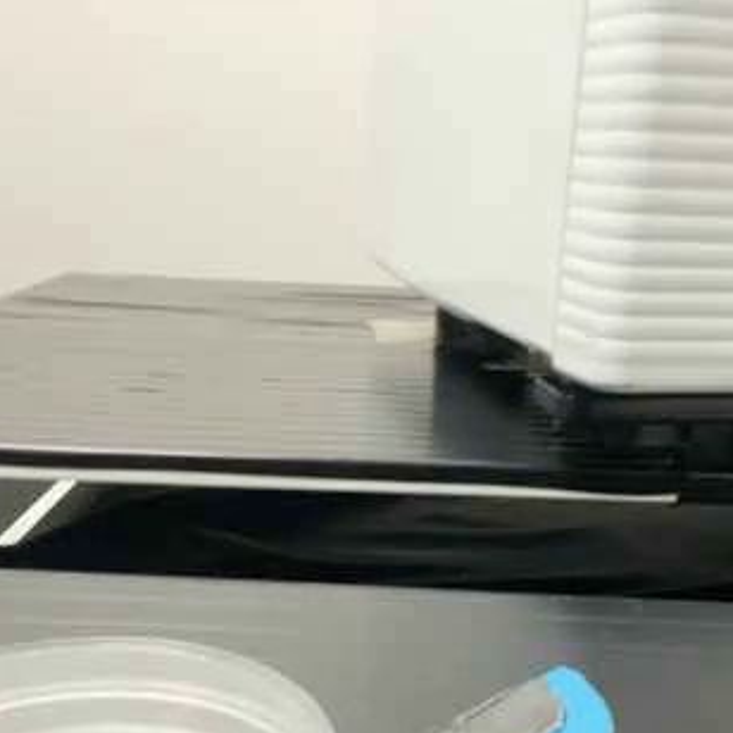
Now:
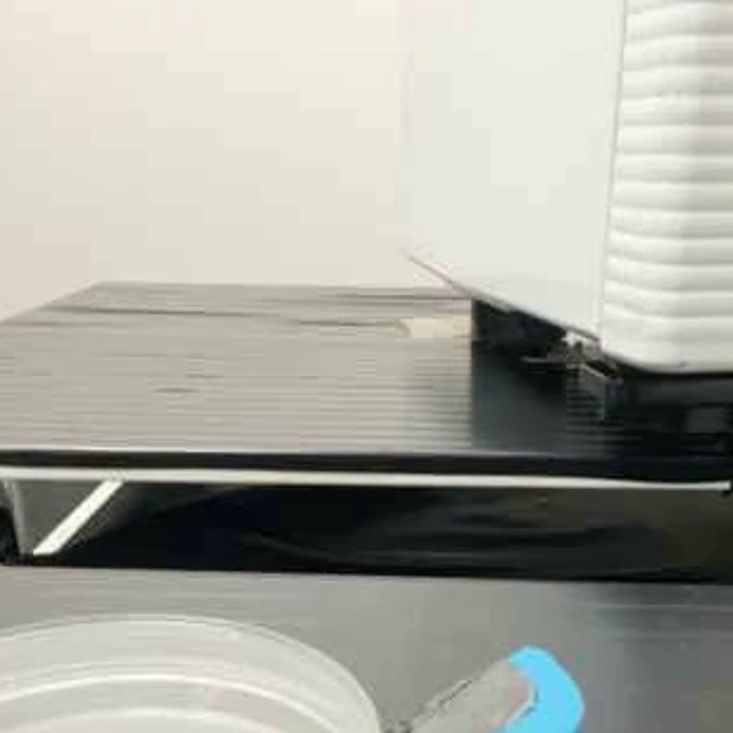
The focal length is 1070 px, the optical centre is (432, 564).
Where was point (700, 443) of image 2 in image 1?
[650, 457]
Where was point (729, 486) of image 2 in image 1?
[676, 499]
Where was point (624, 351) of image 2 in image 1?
[575, 370]
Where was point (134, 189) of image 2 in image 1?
[100, 178]
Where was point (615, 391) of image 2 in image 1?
[567, 406]
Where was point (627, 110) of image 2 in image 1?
[582, 140]
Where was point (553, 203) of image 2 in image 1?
[512, 221]
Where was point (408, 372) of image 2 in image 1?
[371, 375]
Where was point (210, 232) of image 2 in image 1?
[176, 223]
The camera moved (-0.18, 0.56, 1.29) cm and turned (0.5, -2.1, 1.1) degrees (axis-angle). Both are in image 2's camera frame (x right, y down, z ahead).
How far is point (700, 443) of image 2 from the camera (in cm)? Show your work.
Match in image 1: (650, 457)
Lens distortion: small
Without the rotation = (650, 457) rotated by (-0.5, 2.1, -1.1) degrees = (689, 461)
Parallax in y = 461 - 443 = 18 px
Pixels from centre = 461 - 564 = -103 px
Depth = (focal length * move down - pixels from centre * move ahead) / parallax = (1070 * 0.56 - (-103) * 1.29) / 18 = (599.2 - (-132.87)) / 18 = 732.07 / 18 = 40.7 cm
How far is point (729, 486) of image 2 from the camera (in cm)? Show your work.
Match in image 1: (676, 499)
Lens distortion: small
Without the rotation = (676, 499) rotated by (-0.5, 2.1, -1.1) degrees = (716, 503)
Parallax in y = 503 - 486 = 17 px
Pixels from centre = 503 - 564 = -61 px
Depth = (focal length * move down - pixels from centre * move ahead) / parallax = (1070 * 0.56 - (-61) * 1.29) / 17 = (599.2 - (-78.69)) / 17 = 677.89 / 17 = 39.9 cm
